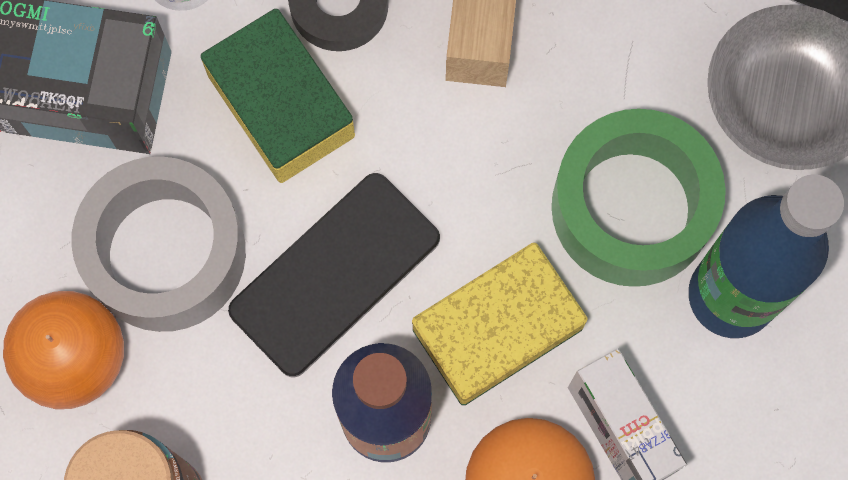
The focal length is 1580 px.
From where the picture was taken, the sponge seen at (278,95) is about 105.2 centimetres away.
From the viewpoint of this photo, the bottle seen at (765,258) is 89.6 centimetres away.
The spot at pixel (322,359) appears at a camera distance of 104.9 centimetres.
